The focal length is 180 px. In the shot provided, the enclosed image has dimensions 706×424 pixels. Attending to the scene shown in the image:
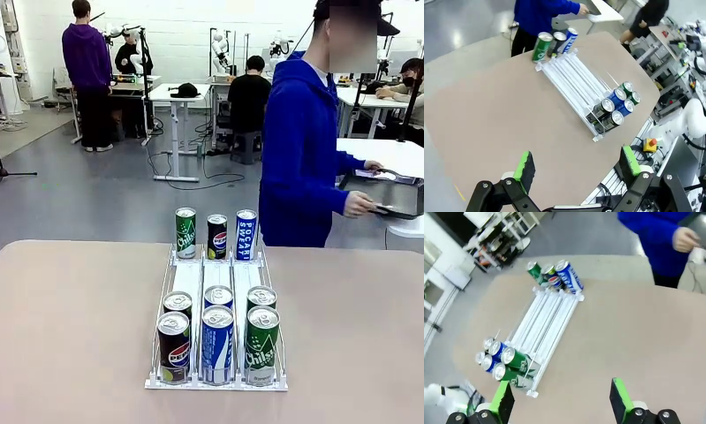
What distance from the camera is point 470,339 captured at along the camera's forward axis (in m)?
0.901

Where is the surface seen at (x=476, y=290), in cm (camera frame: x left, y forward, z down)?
(173.4, 328.2, -56.1)

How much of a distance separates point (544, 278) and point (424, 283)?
12.923 feet

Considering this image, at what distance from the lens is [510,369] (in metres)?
0.485

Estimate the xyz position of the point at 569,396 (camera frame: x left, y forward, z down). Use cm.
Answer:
(-1.4, 48.9, 22.4)

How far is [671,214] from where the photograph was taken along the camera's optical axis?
1.665ft

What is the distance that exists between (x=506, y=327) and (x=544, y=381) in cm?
33.8

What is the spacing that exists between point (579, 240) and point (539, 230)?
127.5 centimetres

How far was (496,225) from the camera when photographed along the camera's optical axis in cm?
257.2

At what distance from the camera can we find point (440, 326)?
3.484m

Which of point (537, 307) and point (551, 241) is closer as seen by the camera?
point (537, 307)

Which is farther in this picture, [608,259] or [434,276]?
[434,276]

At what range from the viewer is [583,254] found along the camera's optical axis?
2.267 meters

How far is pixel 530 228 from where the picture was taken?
3441 millimetres

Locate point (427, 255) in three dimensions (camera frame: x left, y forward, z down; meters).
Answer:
(3.033, 3.053, -1.433)

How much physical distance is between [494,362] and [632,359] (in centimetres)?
40.1

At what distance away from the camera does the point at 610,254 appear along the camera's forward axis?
2033 millimetres

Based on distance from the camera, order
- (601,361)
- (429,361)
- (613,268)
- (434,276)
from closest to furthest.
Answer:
(601,361), (613,268), (429,361), (434,276)

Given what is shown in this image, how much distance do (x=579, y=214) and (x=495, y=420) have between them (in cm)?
348.5

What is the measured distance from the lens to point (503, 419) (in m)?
0.098

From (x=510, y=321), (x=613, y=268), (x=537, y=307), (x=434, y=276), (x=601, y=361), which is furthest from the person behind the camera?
(x=434, y=276)

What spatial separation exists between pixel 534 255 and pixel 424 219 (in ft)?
9.415

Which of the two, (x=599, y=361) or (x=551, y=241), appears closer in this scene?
(x=599, y=361)
